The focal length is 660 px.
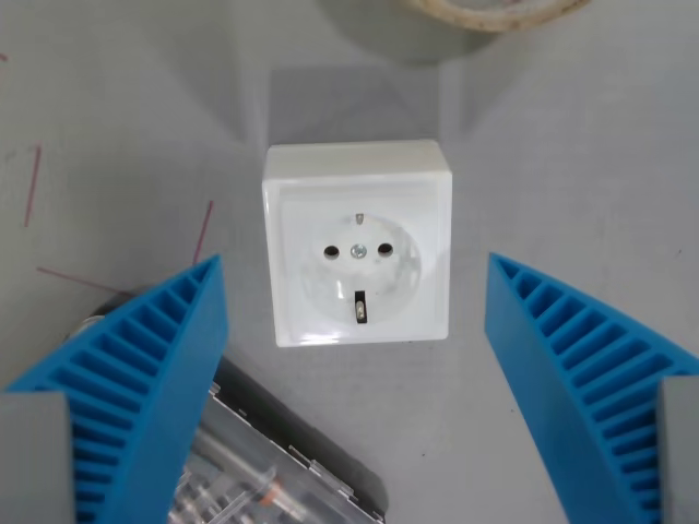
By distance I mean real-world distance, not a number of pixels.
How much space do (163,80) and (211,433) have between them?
14.4 centimetres

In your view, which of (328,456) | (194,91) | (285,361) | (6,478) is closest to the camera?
(6,478)

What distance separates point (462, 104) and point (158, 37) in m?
0.111

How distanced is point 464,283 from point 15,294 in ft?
0.601

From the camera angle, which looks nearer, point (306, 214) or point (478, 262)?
point (306, 214)

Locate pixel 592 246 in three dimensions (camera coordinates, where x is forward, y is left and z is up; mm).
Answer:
(270, -97, 9)

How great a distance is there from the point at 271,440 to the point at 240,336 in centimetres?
4.7

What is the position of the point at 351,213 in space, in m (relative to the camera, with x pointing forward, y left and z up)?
(0.209, 0.001, 0.018)

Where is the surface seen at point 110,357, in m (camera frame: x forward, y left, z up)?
(0.108, 0.039, -0.014)

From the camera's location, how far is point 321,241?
22.3 centimetres

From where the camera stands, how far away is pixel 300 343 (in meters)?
0.228

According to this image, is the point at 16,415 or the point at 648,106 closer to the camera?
the point at 16,415

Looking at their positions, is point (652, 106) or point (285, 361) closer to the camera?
point (652, 106)

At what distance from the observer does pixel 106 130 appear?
24.5 cm

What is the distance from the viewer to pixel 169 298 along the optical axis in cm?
12.9

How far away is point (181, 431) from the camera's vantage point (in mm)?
121

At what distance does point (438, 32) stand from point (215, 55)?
7.9 centimetres

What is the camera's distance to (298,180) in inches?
8.18

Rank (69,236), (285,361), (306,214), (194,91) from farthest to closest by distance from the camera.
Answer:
(285,361) > (69,236) > (194,91) > (306,214)

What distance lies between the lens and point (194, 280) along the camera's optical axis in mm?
138

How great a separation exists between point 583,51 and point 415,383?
0.151m

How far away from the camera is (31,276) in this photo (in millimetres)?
267

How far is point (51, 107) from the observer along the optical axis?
24.1 centimetres
